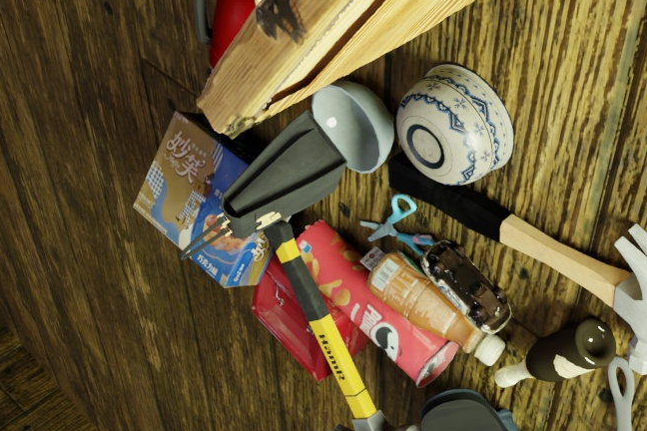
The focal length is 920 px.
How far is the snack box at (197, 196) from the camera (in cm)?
121.5
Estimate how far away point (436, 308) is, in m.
0.997
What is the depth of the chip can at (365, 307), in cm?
111.8
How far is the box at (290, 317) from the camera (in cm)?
123.3
